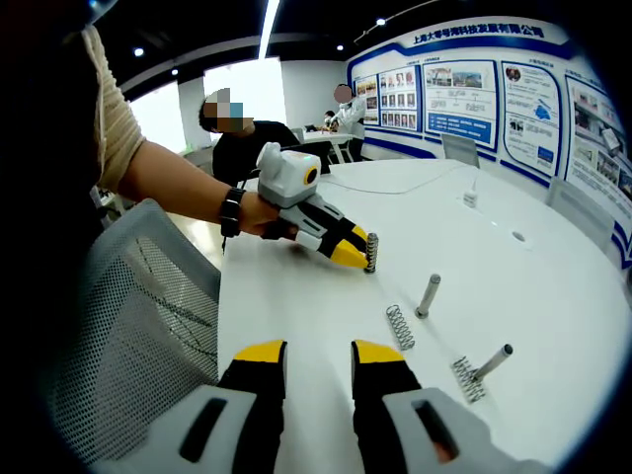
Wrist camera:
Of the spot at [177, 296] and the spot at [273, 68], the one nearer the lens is the spot at [177, 296].
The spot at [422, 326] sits 0.20 m from the camera.
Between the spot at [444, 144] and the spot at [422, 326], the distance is 1.54 m.
